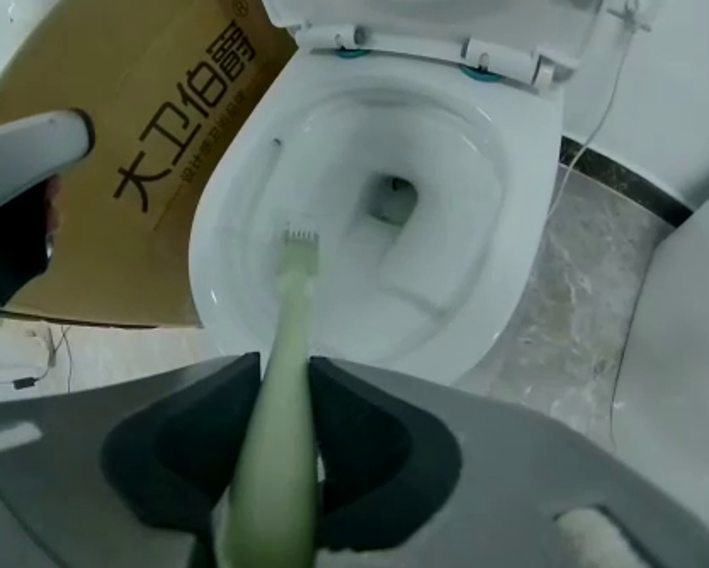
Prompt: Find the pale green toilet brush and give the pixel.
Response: (x=271, y=434)

